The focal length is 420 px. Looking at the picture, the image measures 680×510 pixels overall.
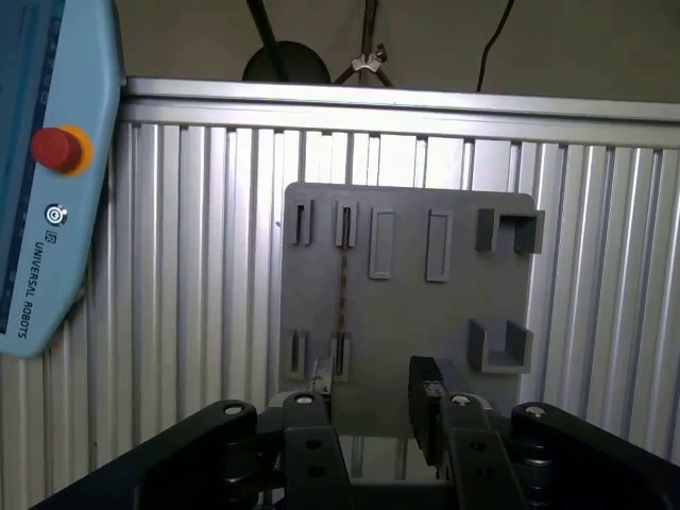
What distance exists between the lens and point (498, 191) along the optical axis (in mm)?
350

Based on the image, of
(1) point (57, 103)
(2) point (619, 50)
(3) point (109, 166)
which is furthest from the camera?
(2) point (619, 50)

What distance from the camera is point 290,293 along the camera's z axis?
1.156ft

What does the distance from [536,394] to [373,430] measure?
5.78 inches

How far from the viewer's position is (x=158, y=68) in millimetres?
1087

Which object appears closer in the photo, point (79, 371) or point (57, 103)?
point (57, 103)

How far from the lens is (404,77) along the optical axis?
1.082 metres

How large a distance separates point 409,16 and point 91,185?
3.319 feet

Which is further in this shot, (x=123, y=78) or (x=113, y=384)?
(x=113, y=384)

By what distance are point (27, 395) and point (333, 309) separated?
285mm

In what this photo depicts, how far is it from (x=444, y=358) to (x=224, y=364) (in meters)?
0.191

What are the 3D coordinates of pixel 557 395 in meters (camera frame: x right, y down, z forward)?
(0.191, 0.120, 0.367)

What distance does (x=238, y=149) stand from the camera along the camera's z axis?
0.349 meters

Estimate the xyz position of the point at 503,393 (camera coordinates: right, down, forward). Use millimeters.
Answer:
(141, 116, 363)

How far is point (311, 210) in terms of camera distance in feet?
1.103

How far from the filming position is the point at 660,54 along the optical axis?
1.083 meters

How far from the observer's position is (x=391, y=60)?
107.8cm

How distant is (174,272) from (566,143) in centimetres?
34.9

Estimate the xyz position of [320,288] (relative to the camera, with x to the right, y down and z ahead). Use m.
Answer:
(-0.017, 0.024, 0.352)

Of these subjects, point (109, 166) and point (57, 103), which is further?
point (109, 166)

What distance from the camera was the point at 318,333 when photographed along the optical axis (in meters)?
0.356

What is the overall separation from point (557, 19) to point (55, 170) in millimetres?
1217

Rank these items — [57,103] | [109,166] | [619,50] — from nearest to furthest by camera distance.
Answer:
1. [57,103]
2. [109,166]
3. [619,50]
